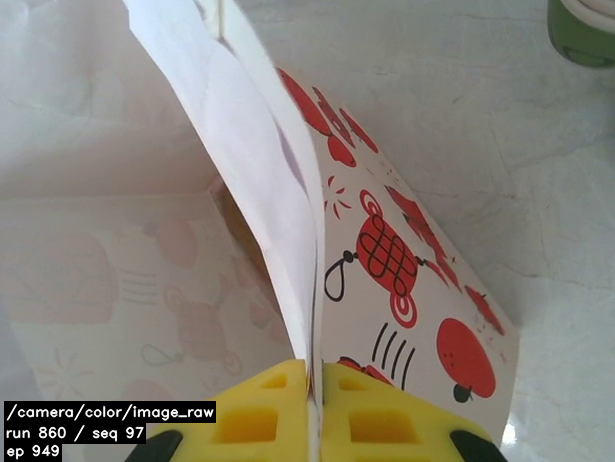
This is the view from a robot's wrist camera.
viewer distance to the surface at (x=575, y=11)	167mm
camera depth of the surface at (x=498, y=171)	277mm
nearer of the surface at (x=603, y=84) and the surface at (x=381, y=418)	the surface at (x=381, y=418)
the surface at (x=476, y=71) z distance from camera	276mm
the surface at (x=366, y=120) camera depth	309mm
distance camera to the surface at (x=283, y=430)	64mm
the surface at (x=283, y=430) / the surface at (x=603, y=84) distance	286mm
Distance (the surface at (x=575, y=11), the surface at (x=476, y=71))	110mm
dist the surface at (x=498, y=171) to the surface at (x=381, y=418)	247mm
